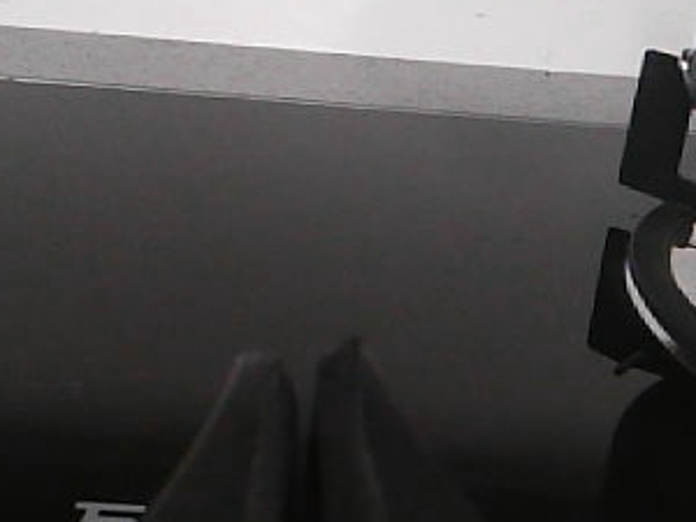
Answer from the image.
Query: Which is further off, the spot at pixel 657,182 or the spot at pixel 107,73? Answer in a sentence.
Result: Seen from the camera, of the spot at pixel 657,182 and the spot at pixel 107,73 the further one is the spot at pixel 107,73.
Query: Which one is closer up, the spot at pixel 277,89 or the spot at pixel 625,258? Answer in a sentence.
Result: Of the spot at pixel 277,89 and the spot at pixel 625,258, the camera is closer to the spot at pixel 625,258.
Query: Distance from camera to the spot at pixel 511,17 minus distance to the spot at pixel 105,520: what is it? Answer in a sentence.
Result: The spot at pixel 511,17 sits deeper in the scene than the spot at pixel 105,520, by 12.4 inches.
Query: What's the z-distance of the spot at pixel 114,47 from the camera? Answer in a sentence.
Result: In camera coordinates, the spot at pixel 114,47 has a depth of 21.6 inches.
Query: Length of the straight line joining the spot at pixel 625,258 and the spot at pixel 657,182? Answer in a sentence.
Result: distance from the spot at pixel 625,258 to the spot at pixel 657,182 is roughly 1.4 inches
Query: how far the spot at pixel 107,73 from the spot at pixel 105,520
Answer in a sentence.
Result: A straight line from the spot at pixel 107,73 to the spot at pixel 105,520 would be 11.7 inches long.
